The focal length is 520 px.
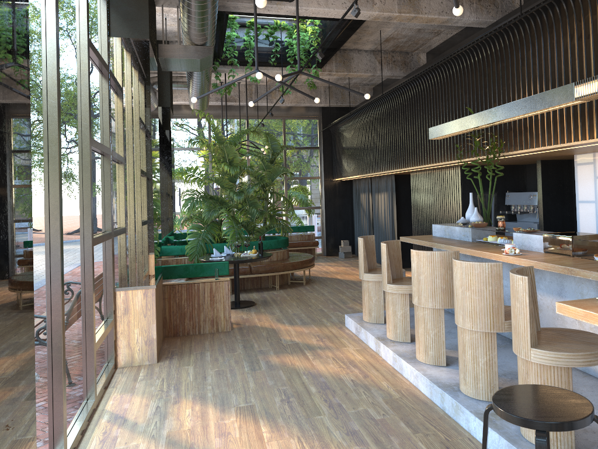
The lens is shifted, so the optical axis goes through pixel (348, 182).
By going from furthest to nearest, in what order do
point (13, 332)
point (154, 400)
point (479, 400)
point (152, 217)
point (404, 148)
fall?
1. point (404, 148)
2. point (152, 217)
3. point (154, 400)
4. point (479, 400)
5. point (13, 332)

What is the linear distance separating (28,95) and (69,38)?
9.02 ft

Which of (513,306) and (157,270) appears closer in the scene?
(513,306)

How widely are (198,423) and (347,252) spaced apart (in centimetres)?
970

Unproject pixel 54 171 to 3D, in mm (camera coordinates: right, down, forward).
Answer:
(-1818, -74, 3208)

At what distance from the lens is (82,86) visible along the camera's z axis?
163 inches

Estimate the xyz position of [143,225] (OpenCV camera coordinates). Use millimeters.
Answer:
(-2058, 425, 5205)

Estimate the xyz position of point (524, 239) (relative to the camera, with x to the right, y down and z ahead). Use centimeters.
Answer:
(165, 53, 486)

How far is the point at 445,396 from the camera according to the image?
380 centimetres

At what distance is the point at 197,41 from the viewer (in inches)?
244

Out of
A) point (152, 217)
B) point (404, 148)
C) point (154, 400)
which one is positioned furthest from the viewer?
point (404, 148)

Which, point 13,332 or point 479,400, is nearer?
point 13,332

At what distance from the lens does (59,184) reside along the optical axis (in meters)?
3.22

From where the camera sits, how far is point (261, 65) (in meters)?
9.51

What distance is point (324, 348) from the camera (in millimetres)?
5498

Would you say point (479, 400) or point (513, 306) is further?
point (479, 400)

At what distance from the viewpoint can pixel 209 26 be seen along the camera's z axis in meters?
5.76

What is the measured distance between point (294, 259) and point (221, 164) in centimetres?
220

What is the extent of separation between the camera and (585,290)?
4101 mm

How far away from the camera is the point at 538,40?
5541 mm

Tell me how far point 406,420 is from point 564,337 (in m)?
1.30

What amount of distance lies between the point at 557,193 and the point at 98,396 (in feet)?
20.5

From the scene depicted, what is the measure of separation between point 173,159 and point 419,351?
22.4ft
